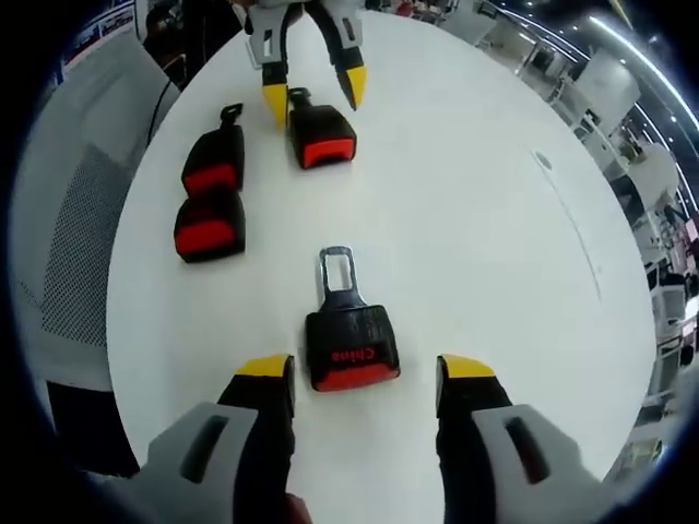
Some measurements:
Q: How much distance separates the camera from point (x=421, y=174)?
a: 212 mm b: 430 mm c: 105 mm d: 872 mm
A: a
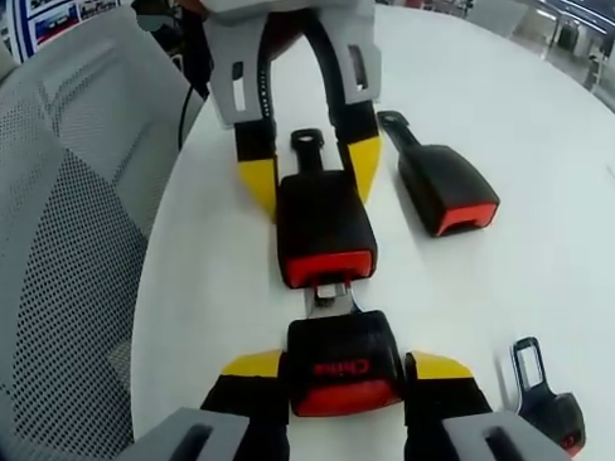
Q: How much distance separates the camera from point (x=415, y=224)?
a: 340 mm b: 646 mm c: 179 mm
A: c
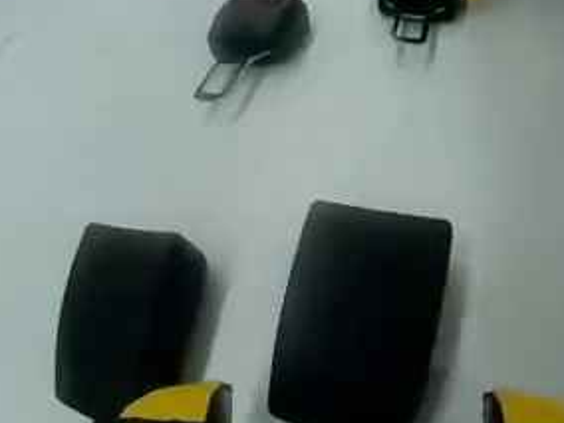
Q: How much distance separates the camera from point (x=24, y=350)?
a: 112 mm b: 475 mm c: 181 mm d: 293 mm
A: c
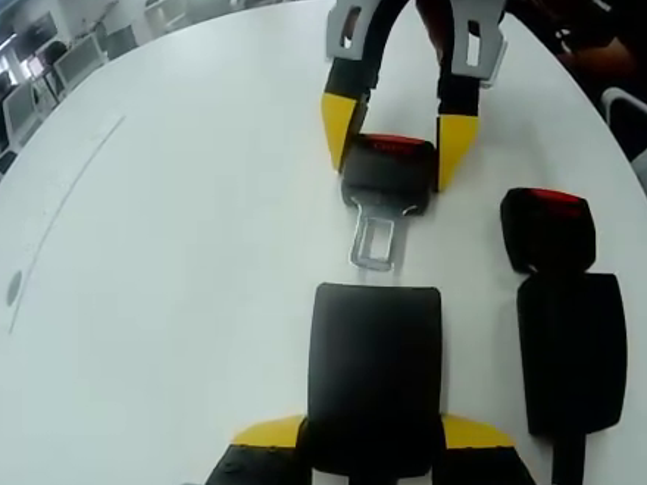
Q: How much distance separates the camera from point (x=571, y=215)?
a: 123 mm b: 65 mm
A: a
